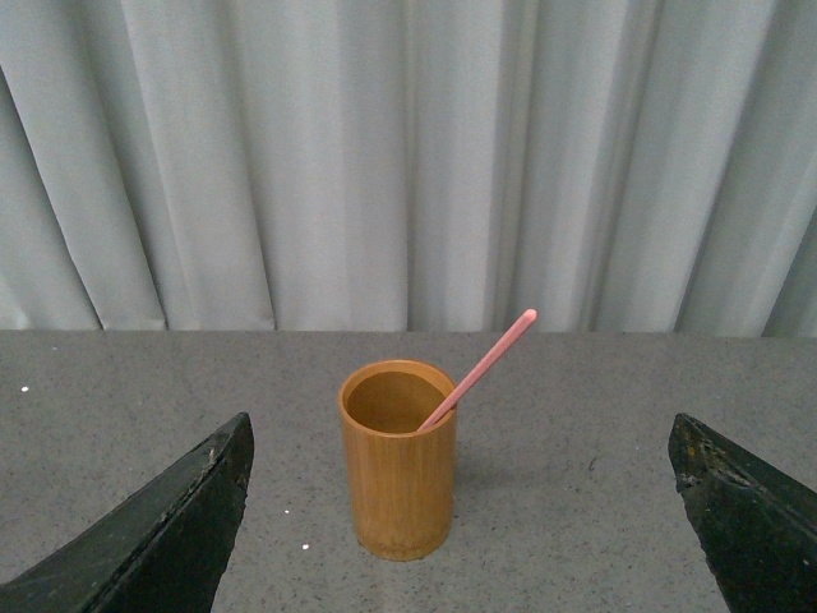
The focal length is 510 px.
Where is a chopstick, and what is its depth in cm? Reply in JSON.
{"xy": [480, 370], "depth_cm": 30.3}
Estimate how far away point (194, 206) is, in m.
0.55
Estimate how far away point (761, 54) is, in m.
0.51
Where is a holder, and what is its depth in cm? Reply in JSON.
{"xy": [400, 492], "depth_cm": 34.0}
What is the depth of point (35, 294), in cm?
62.4
